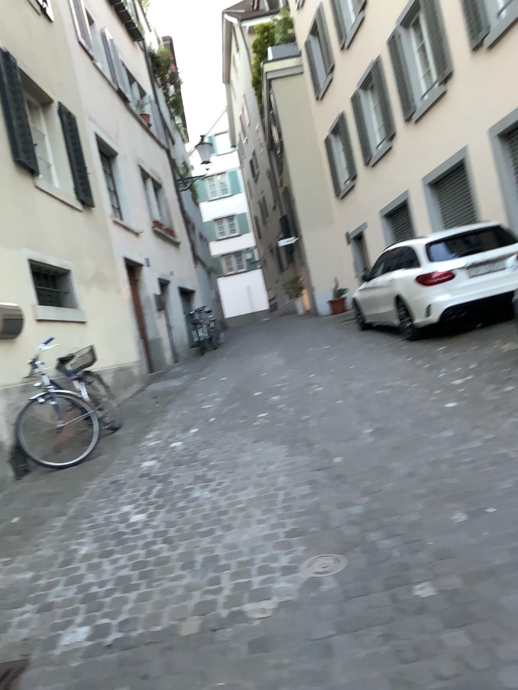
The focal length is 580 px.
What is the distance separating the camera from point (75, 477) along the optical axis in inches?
177

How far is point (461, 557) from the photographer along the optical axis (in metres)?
2.26

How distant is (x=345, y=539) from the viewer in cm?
261

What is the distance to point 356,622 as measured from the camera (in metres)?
2.01

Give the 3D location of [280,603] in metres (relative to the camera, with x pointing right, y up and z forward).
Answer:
(0.09, -1.02, 2.21)

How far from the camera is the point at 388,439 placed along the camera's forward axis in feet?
12.7

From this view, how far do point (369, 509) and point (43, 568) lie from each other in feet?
5.61

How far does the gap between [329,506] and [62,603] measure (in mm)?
1356

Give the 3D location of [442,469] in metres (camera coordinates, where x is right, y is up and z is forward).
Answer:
(1.01, -0.72, 3.16)

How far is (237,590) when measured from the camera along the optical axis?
7.78ft

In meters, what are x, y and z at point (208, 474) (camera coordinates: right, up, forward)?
(-0.34, -0.94, 3.94)

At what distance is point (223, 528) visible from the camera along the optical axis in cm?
300

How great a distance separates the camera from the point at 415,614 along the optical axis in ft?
6.50

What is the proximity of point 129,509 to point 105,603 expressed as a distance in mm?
1063

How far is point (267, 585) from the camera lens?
2363 millimetres
